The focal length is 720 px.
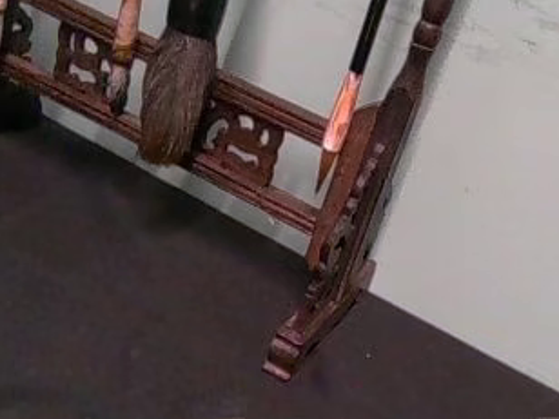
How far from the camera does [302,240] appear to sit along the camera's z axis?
43.4cm

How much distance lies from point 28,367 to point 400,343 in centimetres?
18.3

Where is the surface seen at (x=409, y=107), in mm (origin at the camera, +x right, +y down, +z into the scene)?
(57, -45, 309)

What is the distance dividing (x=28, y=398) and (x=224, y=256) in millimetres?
144

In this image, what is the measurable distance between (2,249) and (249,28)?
0.569 feet

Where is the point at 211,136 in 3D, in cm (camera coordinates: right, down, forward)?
(-3.4, -3.7, 37.5)

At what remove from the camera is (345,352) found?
0.363m

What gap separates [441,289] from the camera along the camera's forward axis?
0.392 meters

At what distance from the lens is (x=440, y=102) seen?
35.9 centimetres

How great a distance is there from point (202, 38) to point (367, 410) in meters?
0.186

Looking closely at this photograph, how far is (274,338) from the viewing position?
335 millimetres

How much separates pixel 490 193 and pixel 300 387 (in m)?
0.137

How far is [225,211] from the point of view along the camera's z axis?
452 mm

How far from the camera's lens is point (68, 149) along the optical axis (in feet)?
1.549

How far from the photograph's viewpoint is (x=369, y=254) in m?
0.407

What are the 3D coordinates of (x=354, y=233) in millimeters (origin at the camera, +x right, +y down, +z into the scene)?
(36, 11, 335)

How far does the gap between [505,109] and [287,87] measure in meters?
0.123

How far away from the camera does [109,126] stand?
1.293 feet

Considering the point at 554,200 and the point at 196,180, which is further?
the point at 196,180

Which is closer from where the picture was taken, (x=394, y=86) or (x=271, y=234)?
(x=394, y=86)
